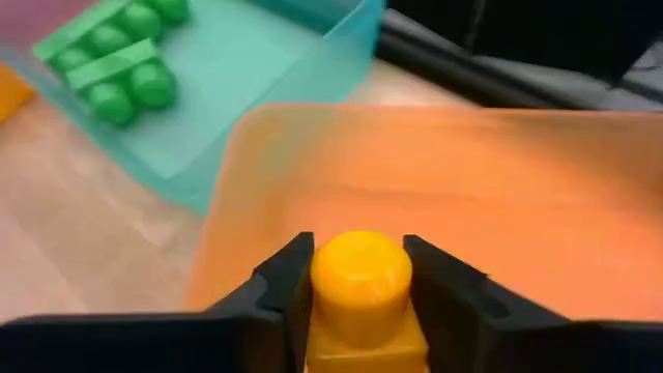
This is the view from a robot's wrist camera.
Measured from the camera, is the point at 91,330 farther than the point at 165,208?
No.

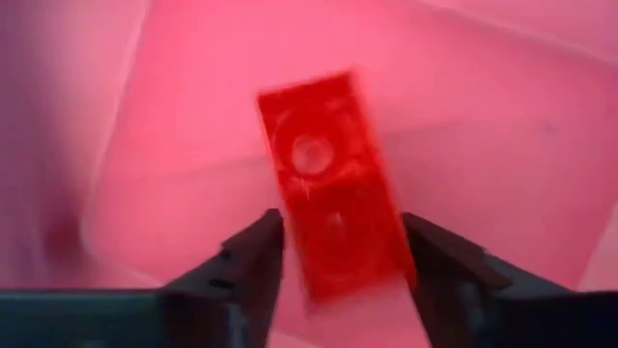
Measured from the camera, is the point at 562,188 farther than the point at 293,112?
Yes.

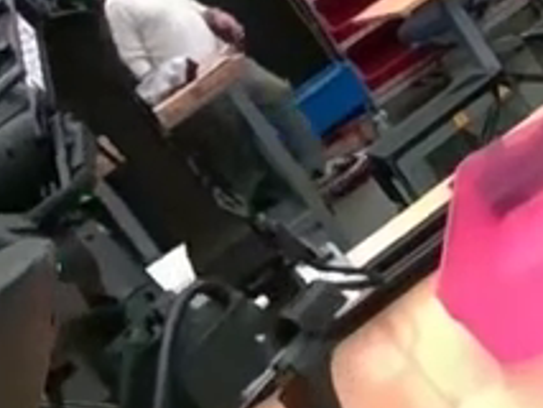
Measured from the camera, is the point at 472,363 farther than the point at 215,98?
No.

